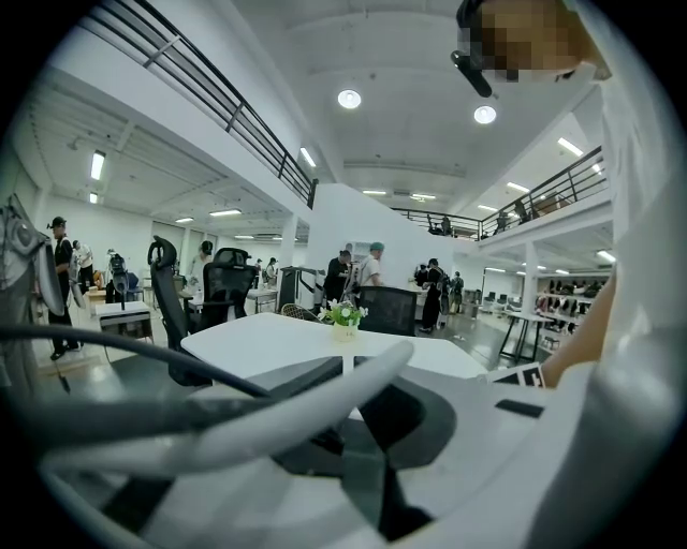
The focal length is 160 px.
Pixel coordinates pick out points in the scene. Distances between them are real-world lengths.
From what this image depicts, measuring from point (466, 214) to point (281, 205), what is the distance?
7396mm

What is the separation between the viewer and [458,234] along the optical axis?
5.150 meters

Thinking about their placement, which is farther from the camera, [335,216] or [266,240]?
[266,240]

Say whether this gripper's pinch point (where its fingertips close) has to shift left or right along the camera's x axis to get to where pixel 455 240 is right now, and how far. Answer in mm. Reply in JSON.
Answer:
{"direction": "right", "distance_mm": 3694}

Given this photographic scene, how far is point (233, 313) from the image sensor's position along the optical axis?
127.3 centimetres

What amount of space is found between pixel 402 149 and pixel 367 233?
3885 millimetres

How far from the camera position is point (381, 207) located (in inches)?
162.22

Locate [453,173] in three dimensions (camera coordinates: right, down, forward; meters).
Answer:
(4.356, -4.092, 5.125)

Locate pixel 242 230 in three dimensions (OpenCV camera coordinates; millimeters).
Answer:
(-3766, -1659, 5254)

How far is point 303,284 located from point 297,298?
11.84 inches

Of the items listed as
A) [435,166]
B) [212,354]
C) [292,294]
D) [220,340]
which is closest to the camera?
[212,354]

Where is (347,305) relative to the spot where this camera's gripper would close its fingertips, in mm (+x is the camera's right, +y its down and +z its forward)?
(4, 92, 658)

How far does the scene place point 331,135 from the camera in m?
4.508

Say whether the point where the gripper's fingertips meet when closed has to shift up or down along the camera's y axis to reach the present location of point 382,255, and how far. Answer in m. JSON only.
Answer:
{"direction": "up", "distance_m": 0.545}

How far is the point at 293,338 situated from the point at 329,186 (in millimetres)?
4693

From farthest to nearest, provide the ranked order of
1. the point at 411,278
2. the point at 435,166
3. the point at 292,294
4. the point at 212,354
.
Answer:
the point at 435,166, the point at 411,278, the point at 292,294, the point at 212,354

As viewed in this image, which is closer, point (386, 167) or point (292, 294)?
point (292, 294)

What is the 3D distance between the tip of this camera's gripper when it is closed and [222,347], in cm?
63.7

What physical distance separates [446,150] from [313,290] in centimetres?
628.8

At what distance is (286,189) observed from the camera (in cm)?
309.7

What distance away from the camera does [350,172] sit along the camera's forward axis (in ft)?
21.224

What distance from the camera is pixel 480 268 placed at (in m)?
4.822

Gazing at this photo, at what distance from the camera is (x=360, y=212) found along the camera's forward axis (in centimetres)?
416.7

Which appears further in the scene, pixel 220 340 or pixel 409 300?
pixel 409 300

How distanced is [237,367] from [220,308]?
1.040 metres

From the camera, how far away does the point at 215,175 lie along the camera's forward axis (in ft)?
7.315

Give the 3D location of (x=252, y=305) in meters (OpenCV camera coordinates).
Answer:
(-1.942, 0.638, 3.127)
